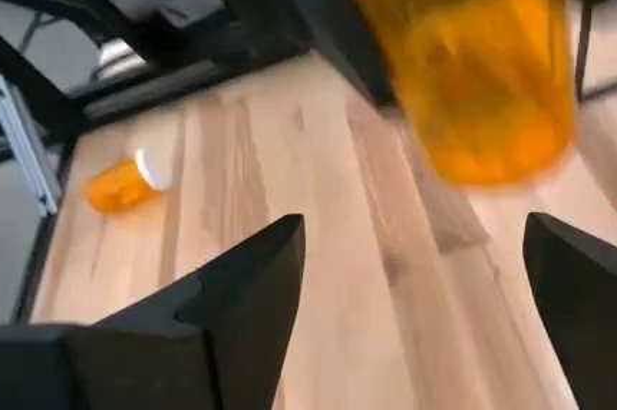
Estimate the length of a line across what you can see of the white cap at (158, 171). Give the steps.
True size ≈ 4.9 cm
Edge pixels: (139, 147), (169, 186)
Size in the image = √((169 - 139)² + (186 - 147)²) = 49 px
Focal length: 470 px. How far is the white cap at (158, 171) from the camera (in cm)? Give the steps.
Depth = focal length · true size / size in the image = 470 · 4.9 / 49 = 47.0 cm
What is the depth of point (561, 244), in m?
0.088
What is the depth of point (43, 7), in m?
0.436
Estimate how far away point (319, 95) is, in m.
0.490
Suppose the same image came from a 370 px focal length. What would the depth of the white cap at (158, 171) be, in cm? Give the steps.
Depth = focal length · true size / size in the image = 370 · 4.9 / 49 = 37.0 cm
